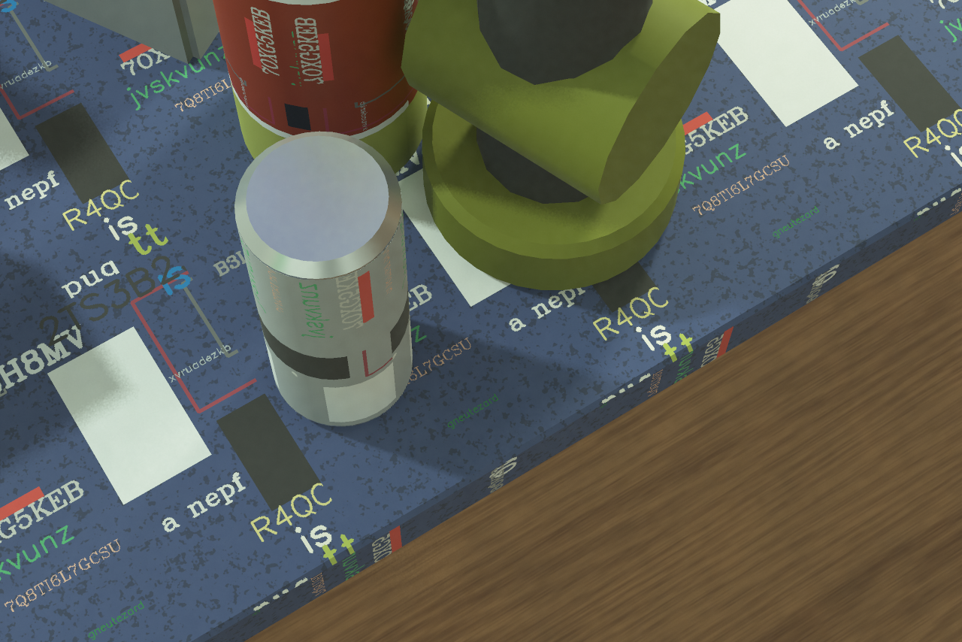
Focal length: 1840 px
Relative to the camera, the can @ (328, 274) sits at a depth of 0.57 meters.
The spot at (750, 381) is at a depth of 1.73 meters.
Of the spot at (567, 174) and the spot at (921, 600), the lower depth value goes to the spot at (567, 174).
